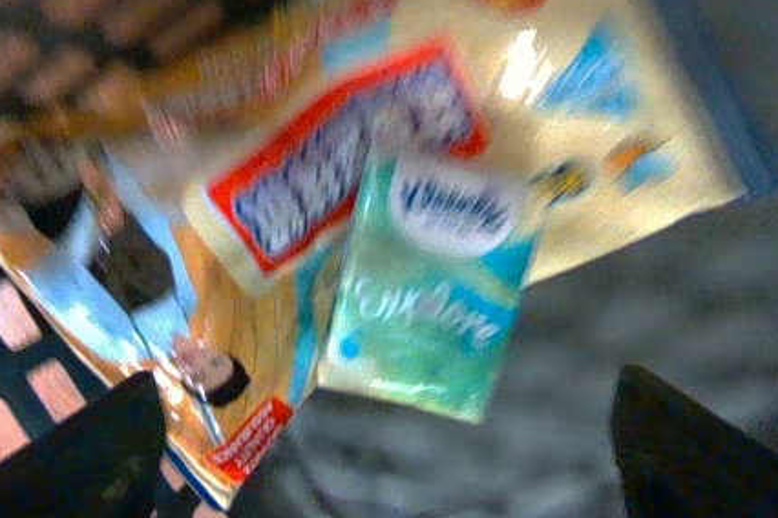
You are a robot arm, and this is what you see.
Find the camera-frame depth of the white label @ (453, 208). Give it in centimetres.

16.2 cm

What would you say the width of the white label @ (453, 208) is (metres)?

0.024 m

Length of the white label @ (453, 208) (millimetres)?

35 mm

